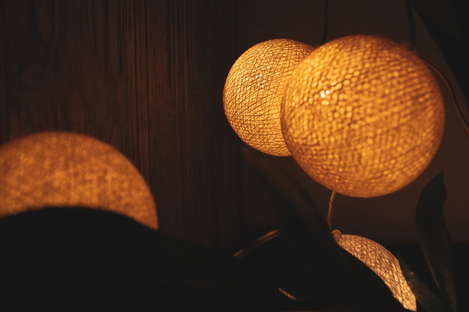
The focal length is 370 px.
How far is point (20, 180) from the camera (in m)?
0.161
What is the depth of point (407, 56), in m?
0.145
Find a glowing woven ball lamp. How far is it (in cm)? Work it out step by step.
Pixel: (362, 116)
Opposite edges: (292, 74), (431, 157)
Size in pixels = sqrt((431 - 292)^2 + (157 - 74)^2) = 162 px
Physical size ≈ 6.4 cm
Depth = focal length * physical size / size in pixels = 370 * 6.4 / 162 = 14.6 cm
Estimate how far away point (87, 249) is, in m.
0.128
